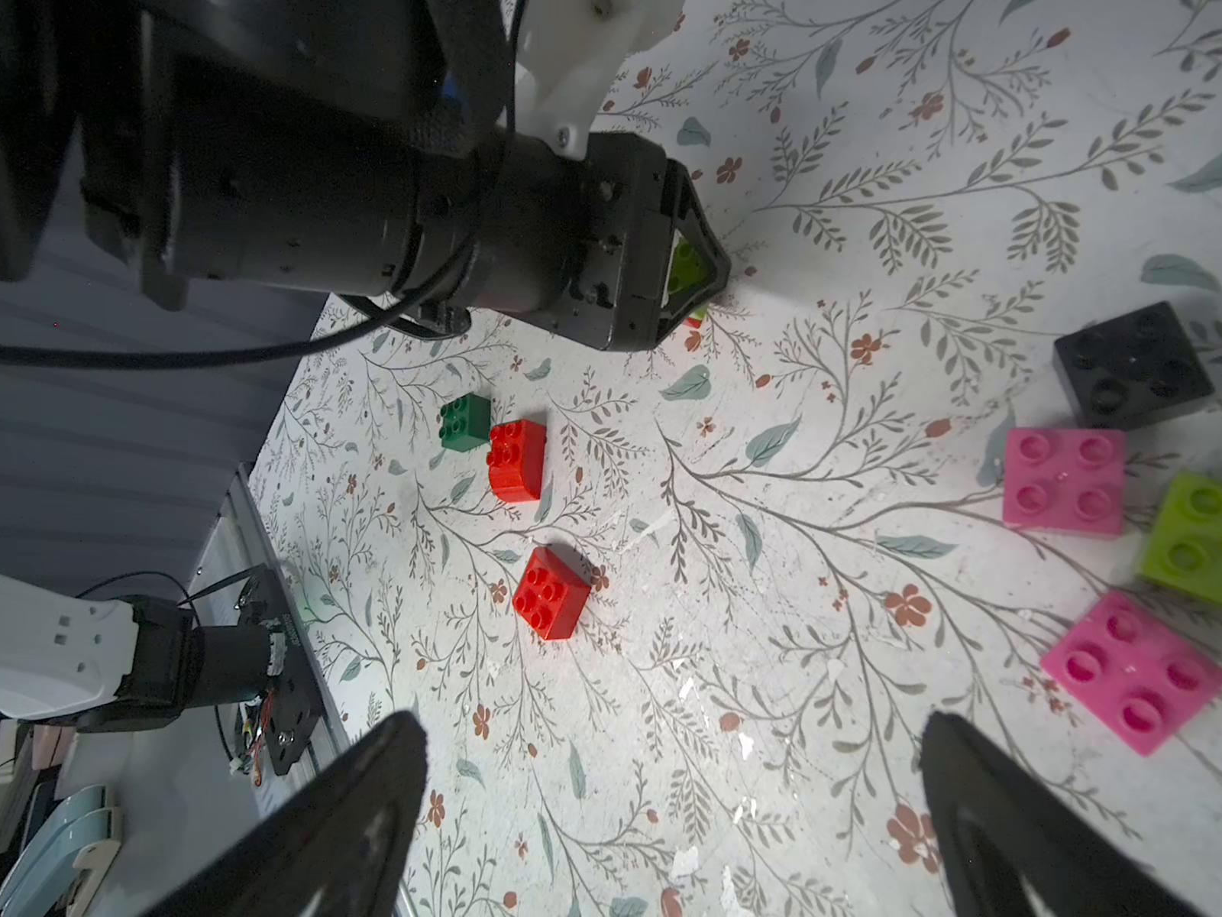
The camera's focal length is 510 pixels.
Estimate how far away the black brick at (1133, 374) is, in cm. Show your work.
Physical size ≈ 3.1 cm
Opposite edges: (1111, 319), (1149, 415)
Size in pixels = √((1149 - 1111)² + (415 - 319)²) = 103 px
Depth = focal length · physical size / size in pixels = 510 · 3.1 / 103 = 15.3 cm
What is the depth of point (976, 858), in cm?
8.1
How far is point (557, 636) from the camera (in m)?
0.29
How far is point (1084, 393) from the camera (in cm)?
17.2
